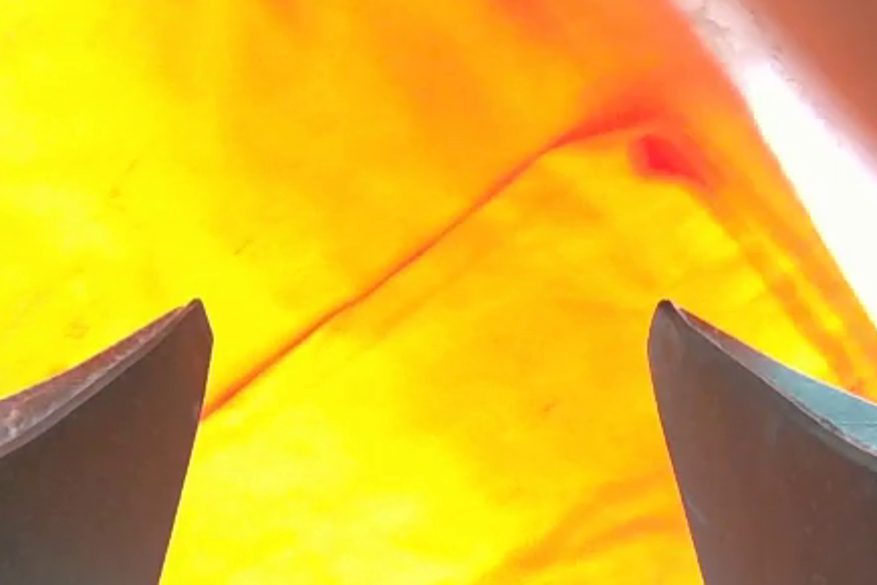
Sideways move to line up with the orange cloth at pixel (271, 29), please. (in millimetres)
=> left: 43
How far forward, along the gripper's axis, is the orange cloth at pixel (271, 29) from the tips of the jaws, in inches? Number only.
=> 3.9
